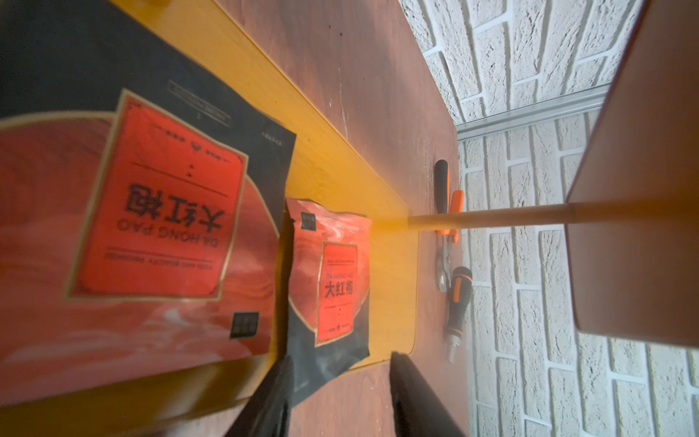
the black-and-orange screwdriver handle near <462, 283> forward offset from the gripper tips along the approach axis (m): 0.264
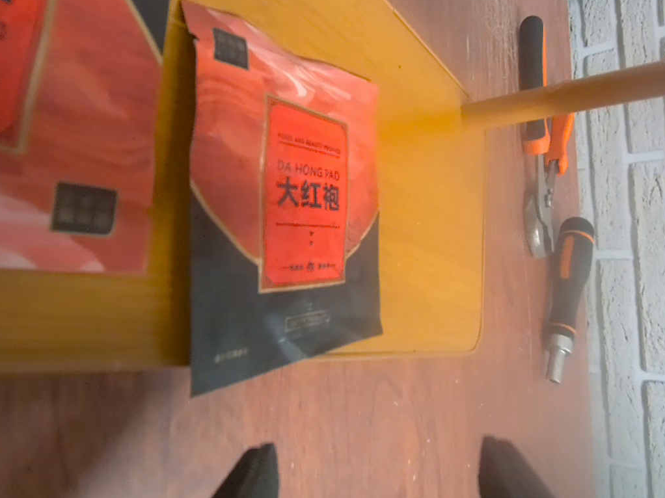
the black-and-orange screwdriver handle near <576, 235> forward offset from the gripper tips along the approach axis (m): 0.297
